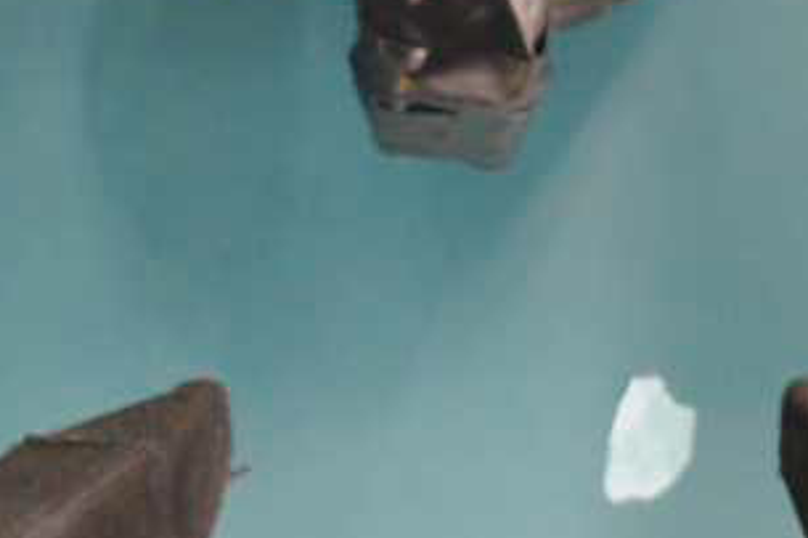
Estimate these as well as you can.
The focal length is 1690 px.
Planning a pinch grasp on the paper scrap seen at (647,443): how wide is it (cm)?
Maybe 1.3cm.
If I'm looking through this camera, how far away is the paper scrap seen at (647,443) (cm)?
It's roughly 24.9cm from the lens.
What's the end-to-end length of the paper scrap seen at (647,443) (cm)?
It's about 1.9cm long.
